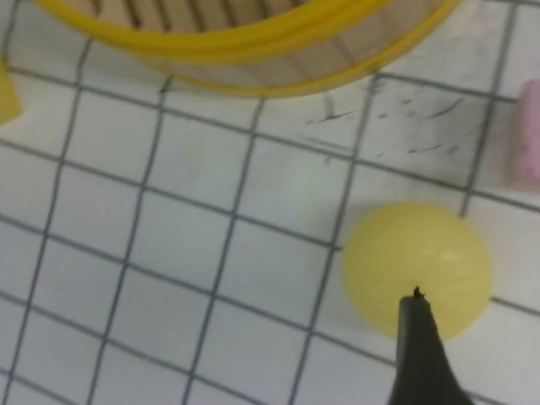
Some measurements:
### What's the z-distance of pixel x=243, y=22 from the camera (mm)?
Around 209 millimetres.

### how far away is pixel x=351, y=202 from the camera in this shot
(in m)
Around 0.22 metres.

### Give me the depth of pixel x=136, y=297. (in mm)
Around 254 millimetres.

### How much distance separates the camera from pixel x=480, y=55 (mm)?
Around 205 millimetres.

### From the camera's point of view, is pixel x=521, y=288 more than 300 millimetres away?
No.

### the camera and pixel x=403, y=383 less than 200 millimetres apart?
Yes.

